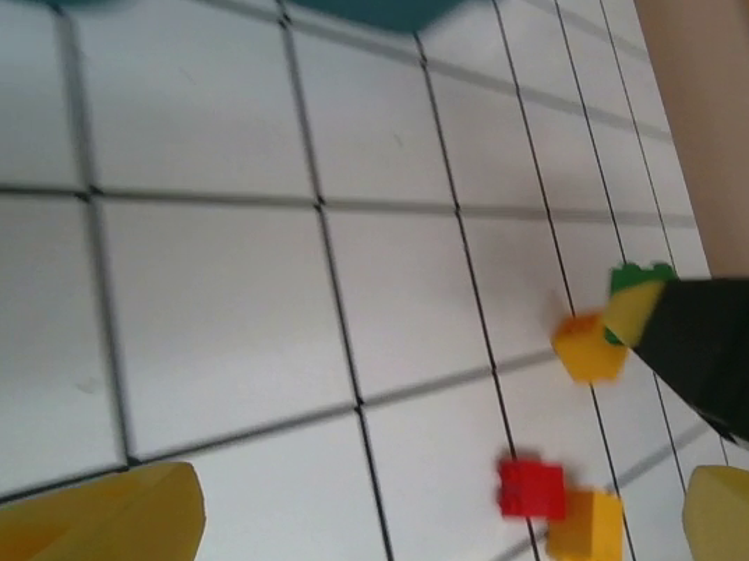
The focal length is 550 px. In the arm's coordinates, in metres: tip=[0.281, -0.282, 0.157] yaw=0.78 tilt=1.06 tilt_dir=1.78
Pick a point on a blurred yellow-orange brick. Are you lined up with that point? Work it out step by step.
Blurred yellow-orange brick: pixel (589, 348)
Spot straight below the gripper: (154, 495)
Error right in the image ≈ 0.245 m
Error up in the image ≈ 0.091 m
Image right, in the arm's axes = (cos(yaw), sin(yaw)) = (cos(0.78), sin(0.78)) = (0.711, 0.703)
Image up, in the arm's axes = (-sin(yaw), cos(yaw)) = (-0.703, 0.711)
Move = error right × image right + error up × image up = 0.245 × (0.711, 0.703) + 0.091 × (-0.703, 0.711) = (0.110, 0.237) m
Goal = tip + move = (0.281, -0.282) + (0.110, 0.237) = (0.391, -0.045) m
Distance to move = √(0.110² + 0.237²) = 0.261 m
Lined up (within 0.02 m)? 0.261 ≥ 0.02, so no
